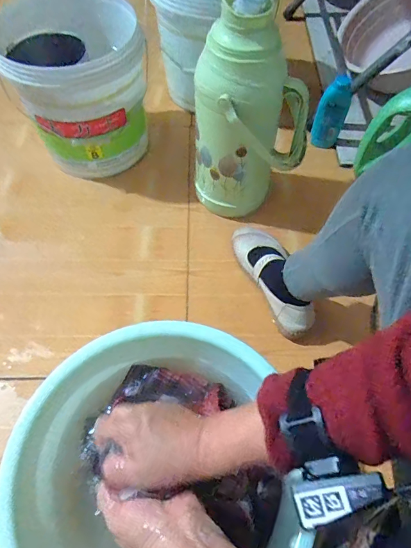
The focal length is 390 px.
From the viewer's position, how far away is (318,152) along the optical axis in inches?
35.35

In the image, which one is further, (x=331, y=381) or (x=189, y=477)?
(x=189, y=477)

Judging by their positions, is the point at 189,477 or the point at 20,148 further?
the point at 20,148

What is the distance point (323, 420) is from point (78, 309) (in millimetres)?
516

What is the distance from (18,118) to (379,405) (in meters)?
1.014

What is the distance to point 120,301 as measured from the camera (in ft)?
2.334

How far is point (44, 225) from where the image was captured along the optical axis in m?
0.810

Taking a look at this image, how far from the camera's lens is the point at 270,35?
53.6 cm

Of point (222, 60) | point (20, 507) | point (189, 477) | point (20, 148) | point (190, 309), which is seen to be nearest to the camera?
point (189, 477)

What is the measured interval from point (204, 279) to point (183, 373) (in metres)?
0.206

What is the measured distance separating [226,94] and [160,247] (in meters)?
0.318

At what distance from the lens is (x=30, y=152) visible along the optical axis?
0.903 m

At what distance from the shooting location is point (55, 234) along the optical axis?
0.795 m

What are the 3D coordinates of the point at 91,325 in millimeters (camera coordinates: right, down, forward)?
(-198, 89, 682)

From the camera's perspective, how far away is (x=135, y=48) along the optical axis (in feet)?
2.268

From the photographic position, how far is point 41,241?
0.786 metres

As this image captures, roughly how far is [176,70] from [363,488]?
0.880 metres

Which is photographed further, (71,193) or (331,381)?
(71,193)

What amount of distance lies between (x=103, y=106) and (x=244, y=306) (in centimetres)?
44.9

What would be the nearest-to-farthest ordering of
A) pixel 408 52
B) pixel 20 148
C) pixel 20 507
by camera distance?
pixel 20 507 < pixel 408 52 < pixel 20 148

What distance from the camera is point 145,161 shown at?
2.899 feet

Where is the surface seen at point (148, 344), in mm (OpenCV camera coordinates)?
(-82, 102, 566)

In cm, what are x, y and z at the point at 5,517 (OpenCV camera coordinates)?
(-22.5, 27.4, 44.6)
